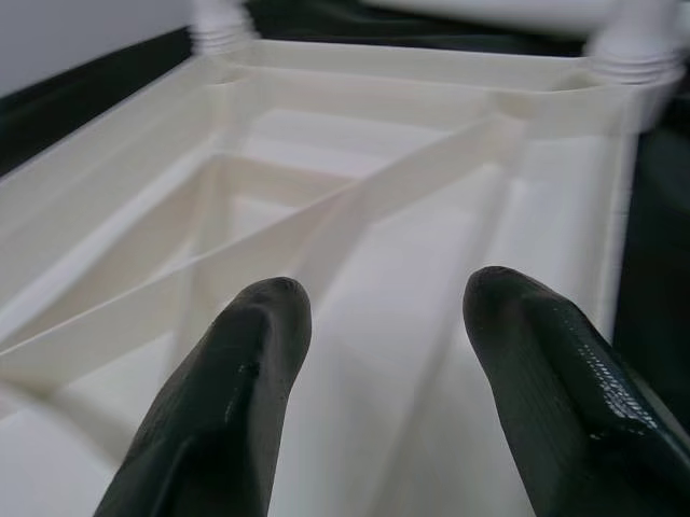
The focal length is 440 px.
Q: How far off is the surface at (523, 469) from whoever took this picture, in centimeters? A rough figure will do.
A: Maybe 8 cm.
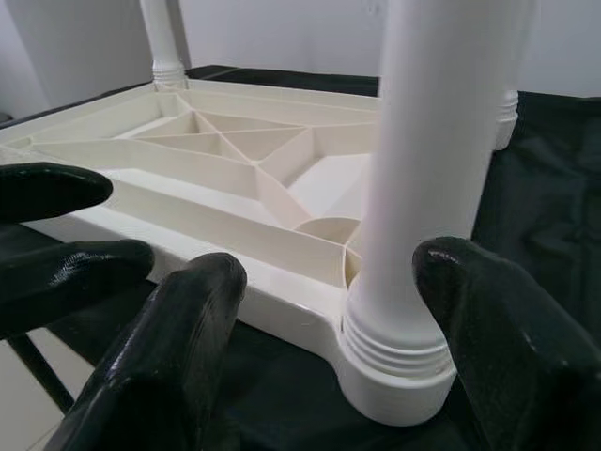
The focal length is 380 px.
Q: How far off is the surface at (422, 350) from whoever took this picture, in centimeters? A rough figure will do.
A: Maybe 14 cm.
